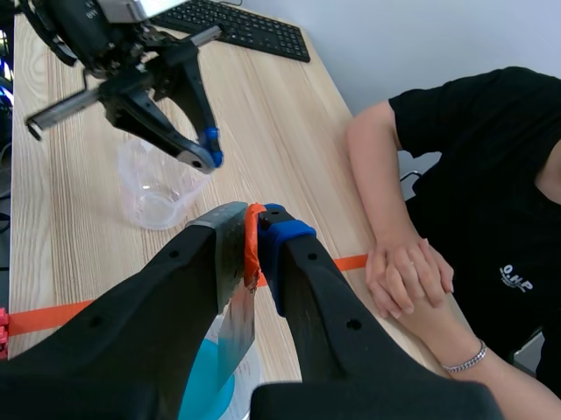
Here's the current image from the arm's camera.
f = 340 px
(1) Need depth of point 489,116 from the camera.
Solution: 53.2 cm, roughly.
(2) The keyboard @ 255,33 is how far from point 417,319?
Solution: The distance is about 64.9 cm.
(3) Give me the range from the camera to the keyboard @ 255,33.
Solution: It's 74.1 cm away.
(4) checking depth order, point 417,319 or point 322,157 nearer the camera?
Solution: Point 417,319 is closer to the camera.
(5) Quick one: depth of point 216,76?
Solution: Estimated at 62.5 cm.
(6) Could you figure out which of point 33,141 and point 166,81 is farther away?
Solution: It's point 33,141.
(7) If I'm looking through this camera, how far away is point 417,59?
Solution: 80.0 cm.
